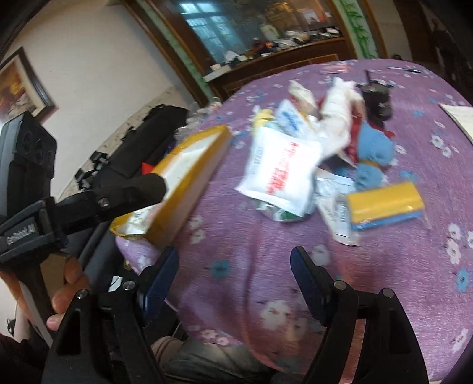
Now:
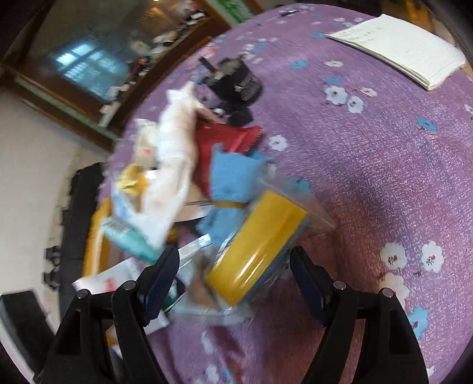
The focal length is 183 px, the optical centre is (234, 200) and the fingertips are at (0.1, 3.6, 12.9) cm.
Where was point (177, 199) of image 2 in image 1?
[343, 139]
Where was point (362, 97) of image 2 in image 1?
[451, 150]
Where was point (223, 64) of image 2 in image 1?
[375, 83]
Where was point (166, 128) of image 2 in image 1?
[338, 98]
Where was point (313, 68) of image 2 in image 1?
[426, 120]
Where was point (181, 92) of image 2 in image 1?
[347, 83]
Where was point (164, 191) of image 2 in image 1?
[337, 130]
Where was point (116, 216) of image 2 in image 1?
[283, 126]
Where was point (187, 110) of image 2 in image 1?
[352, 97]
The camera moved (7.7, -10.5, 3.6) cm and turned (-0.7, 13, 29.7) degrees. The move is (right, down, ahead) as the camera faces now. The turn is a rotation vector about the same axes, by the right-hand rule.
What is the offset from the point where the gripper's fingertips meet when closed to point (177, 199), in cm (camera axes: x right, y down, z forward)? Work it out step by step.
Match in image 1: (343, 139)
Lens distortion: too large to triangulate
Depth ≈ 14.0 cm
Right of the camera = (x - centre x) · depth / focal length = (177 - 234) · 14.0 / 183 = -4.4 cm
Down from the camera = (y - centre y) · depth / focal length = (199 - 200) · 14.0 / 183 = -0.1 cm
Offset = (right, down, depth) - fingertips = (-4.4, -0.1, 14.0) - (0.1, 3.6, 12.9) = (-4.5, -3.7, 1.1) cm
Between the fingers? no
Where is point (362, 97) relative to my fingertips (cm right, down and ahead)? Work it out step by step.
Match in image 1: (451, 150)
Lens distortion: too large to triangulate
Depth ≈ 11.7 cm
Right of the camera ≈ 11.8 cm
Down from the camera ≈ -9.5 cm
Offset = (right, down, depth) - fingertips = (11.8, -9.5, 11.7) - (0.1, 3.6, 12.9) = (11.7, -13.1, -1.2) cm
Between the fingers? no
